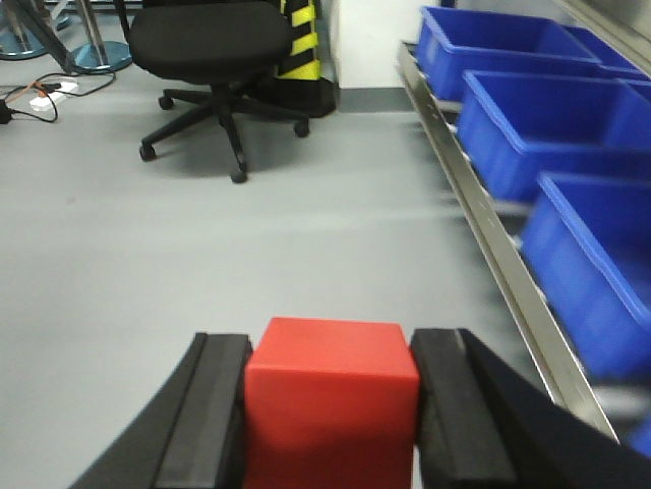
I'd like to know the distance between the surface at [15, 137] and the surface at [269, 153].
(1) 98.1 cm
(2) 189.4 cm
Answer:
(1) 98.1 cm
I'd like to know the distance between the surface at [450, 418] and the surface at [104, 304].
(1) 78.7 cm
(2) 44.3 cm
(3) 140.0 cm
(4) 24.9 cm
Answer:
(3) 140.0 cm
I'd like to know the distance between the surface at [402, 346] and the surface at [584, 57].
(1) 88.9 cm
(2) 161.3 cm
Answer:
(2) 161.3 cm
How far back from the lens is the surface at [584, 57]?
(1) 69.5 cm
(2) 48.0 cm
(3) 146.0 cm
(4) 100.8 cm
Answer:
(3) 146.0 cm
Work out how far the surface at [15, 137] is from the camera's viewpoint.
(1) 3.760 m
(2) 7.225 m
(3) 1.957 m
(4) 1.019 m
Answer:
(3) 1.957 m
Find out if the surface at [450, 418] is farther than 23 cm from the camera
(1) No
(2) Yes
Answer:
(1) No
